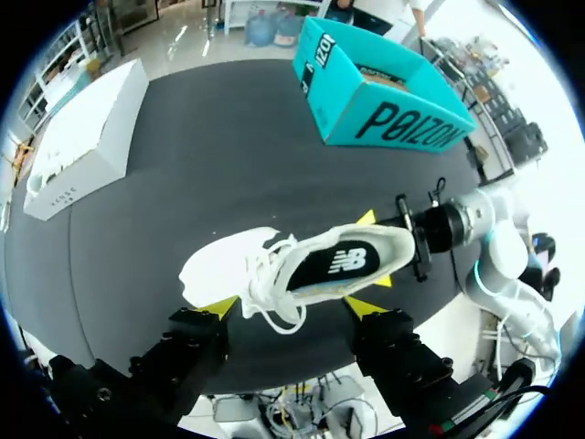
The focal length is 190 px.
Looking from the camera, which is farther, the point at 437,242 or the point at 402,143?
the point at 402,143

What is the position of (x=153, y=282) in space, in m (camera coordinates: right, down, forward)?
(-0.216, 0.089, 0.230)

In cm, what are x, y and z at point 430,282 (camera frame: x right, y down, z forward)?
(29.1, 12.3, 32.2)

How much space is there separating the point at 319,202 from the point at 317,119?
0.547ft

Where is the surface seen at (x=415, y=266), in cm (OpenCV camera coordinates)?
(19.2, 6.6, 25.5)

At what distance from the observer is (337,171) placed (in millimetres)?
325

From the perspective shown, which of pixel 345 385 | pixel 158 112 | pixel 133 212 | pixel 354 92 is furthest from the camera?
pixel 345 385

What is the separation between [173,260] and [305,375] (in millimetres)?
278

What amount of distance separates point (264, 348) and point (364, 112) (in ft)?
1.277

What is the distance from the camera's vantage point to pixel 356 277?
0.250 meters

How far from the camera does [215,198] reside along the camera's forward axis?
27.5cm

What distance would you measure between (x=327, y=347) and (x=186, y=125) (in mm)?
461

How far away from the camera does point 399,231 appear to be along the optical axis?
205mm

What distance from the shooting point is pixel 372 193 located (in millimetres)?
330

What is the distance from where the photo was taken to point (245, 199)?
11.15 inches

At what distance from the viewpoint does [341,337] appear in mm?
269

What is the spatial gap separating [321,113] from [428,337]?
1.779 m

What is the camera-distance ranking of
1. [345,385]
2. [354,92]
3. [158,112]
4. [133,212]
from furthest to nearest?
1. [345,385]
2. [158,112]
3. [133,212]
4. [354,92]

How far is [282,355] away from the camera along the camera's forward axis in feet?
0.811

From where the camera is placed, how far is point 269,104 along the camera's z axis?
1.080ft

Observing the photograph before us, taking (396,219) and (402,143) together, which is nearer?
(396,219)

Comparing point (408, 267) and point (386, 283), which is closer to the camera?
point (386, 283)

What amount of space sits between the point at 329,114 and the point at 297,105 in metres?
0.098
